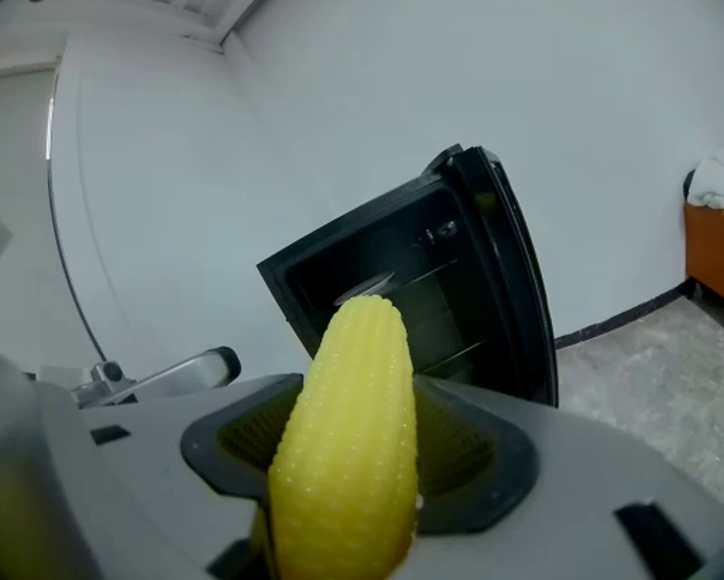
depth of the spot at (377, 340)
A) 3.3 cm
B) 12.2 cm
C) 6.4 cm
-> B) 12.2 cm
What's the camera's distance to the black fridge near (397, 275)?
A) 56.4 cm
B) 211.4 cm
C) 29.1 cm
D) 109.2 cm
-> A) 56.4 cm
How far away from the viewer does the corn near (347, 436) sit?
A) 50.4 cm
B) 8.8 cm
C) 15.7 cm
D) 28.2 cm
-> B) 8.8 cm
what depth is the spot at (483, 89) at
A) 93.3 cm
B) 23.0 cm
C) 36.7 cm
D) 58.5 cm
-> D) 58.5 cm
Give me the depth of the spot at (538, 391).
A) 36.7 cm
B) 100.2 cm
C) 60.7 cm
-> A) 36.7 cm
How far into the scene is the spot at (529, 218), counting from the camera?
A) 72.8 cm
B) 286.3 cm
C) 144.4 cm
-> A) 72.8 cm
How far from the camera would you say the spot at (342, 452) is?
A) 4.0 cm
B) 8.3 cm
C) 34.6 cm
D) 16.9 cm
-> B) 8.3 cm
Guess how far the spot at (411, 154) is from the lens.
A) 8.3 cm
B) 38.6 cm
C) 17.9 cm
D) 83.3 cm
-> D) 83.3 cm
